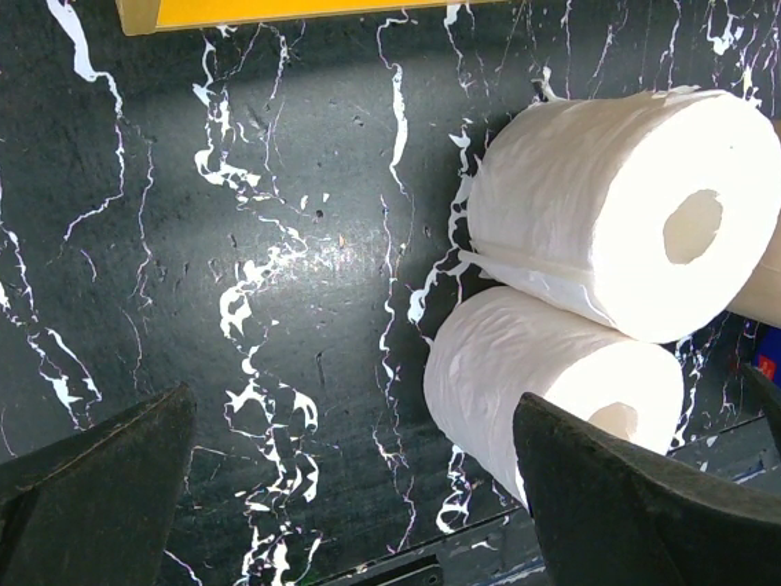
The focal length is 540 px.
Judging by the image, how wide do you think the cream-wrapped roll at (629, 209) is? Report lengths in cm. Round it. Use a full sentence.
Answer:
A grasp on the cream-wrapped roll at (629, 209) requires a jaw opening of about 10 cm.
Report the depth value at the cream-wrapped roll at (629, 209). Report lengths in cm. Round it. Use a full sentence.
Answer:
The range from the camera to the cream-wrapped roll at (629, 209) is 22 cm.
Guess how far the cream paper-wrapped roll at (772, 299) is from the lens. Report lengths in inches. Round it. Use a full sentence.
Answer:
The distance from the camera to the cream paper-wrapped roll at (772, 299) is 11 in.
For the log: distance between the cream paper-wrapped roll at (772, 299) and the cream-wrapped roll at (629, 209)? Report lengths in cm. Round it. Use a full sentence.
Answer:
The real-world distance between the cream paper-wrapped roll at (772, 299) and the cream-wrapped roll at (629, 209) is approximately 13 cm.
